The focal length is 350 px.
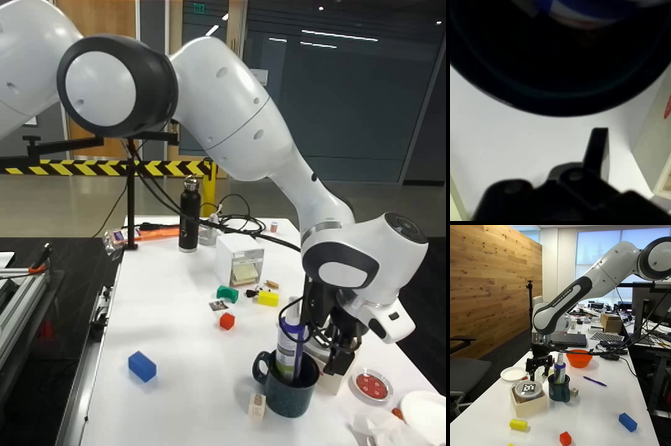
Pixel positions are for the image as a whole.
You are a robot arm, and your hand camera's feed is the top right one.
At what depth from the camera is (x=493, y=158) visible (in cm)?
25.3

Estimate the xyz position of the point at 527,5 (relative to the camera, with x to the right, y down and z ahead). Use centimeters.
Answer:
(-1.6, -5.1, 17.8)

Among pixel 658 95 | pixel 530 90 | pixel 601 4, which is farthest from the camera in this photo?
pixel 658 95

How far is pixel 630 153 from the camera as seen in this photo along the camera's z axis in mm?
253

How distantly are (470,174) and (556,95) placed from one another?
0.439 feet

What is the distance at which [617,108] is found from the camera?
9.63 inches

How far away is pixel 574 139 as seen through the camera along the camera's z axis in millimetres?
250

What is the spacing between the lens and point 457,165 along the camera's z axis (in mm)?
252

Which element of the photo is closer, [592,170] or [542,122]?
[592,170]

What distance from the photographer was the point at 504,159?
0.25 metres

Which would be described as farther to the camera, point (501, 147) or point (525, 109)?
point (501, 147)

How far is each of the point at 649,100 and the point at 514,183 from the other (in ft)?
0.50

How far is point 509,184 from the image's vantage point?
4.47 inches

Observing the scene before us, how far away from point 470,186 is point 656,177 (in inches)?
5.04

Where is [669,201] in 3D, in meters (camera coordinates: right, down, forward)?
(0.082, 0.070, 0.260)

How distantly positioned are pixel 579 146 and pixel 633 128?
1.56 inches

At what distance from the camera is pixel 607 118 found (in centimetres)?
24.6
